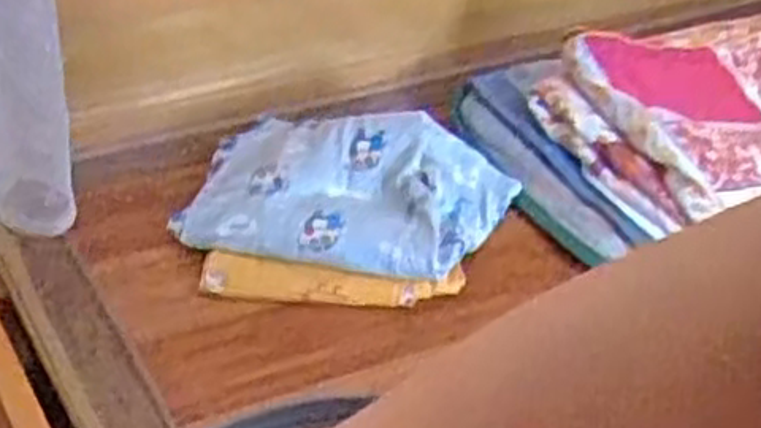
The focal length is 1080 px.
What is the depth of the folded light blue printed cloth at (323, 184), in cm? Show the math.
Edges: (211, 157), (514, 201)
Physical size ≈ 27.1 cm
Size in pixels = √((514 - 211)² + (201 - 157)²) = 306 px
Depth = focal length · physical size / size in pixels = 1080 · 27.1 / 306 = 95.6 cm
